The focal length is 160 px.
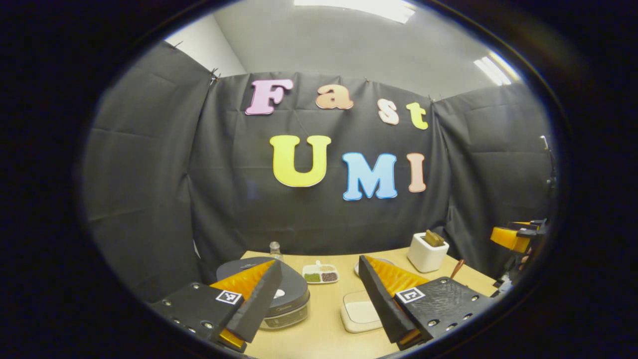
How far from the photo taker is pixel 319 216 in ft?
2.960

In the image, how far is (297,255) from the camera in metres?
0.832

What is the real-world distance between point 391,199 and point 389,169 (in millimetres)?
217

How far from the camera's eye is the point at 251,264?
42.0cm

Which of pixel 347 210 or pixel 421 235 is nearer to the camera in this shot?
pixel 421 235

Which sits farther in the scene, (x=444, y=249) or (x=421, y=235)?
(x=421, y=235)

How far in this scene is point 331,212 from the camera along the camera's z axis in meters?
0.915

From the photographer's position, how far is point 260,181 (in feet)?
2.759

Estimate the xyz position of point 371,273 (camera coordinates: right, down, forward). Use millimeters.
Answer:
(43, 85, 106)

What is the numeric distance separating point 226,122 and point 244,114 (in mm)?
129

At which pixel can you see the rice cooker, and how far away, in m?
(287, 293), 0.312 m

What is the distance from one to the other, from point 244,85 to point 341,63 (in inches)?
53.67

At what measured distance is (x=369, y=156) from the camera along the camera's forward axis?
93.5 cm

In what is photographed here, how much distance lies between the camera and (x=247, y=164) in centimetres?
82.7

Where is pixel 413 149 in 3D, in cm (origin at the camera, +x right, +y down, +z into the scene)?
(66.3, -27.4, 96.6)

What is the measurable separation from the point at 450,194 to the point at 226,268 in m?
1.397

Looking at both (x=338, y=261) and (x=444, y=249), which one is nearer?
(x=444, y=249)

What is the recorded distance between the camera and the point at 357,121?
922 millimetres
